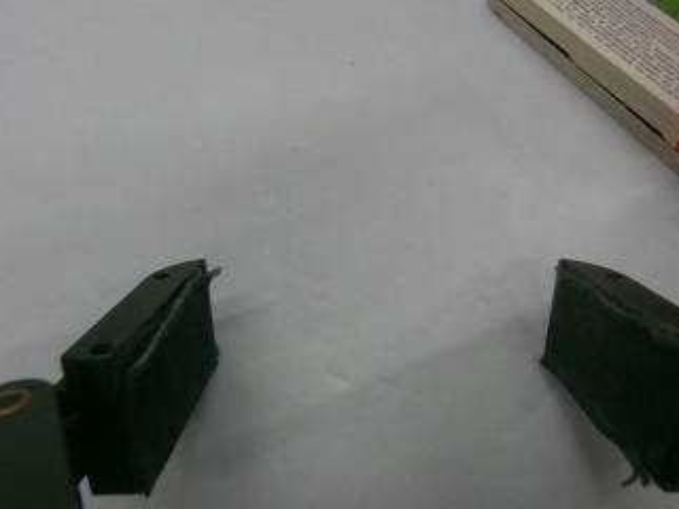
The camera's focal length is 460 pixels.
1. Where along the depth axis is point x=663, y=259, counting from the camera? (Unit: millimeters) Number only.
115
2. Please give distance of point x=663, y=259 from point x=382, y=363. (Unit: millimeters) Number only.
77
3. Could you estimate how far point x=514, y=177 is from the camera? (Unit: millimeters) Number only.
124
